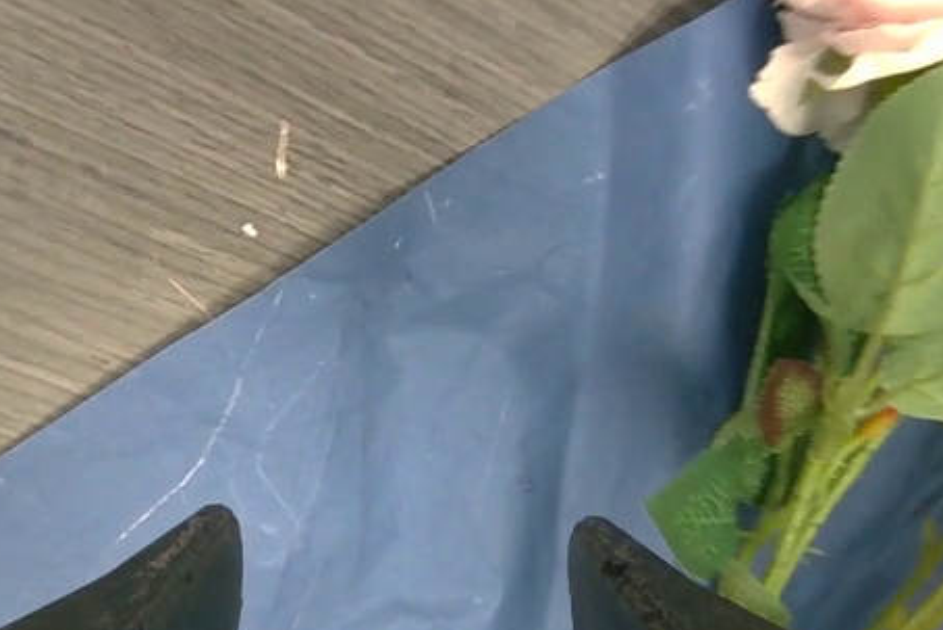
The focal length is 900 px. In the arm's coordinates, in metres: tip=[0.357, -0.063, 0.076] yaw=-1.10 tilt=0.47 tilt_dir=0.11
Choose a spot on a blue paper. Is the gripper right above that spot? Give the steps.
Blue paper: at (468, 381)
Spot straight below the gripper: (355, 386)
Error right in the image ≈ 0.027 m
Error up in the image ≈ 0.000 m
Image right, in the arm's axes = (cos(yaw), sin(yaw)) = (cos(-1.10), sin(-1.10)) = (0.454, -0.891)
Image up, in the arm's axes = (-sin(yaw), cos(yaw)) = (0.891, 0.454)
Move = error right * image right + error up * image up = 0.027 * (0.454, -0.891) + 0.000 * (0.891, 0.454) = (0.012, -0.024) m
Target = tip + move = (0.357, -0.063) + (0.012, -0.024) = (0.369, -0.087) m
Distance to move = sqrt(0.012^2 + (-0.024)^2) = 0.027 m
Lined up (within 0.02 m)? 0.027 >= 0.02, so no
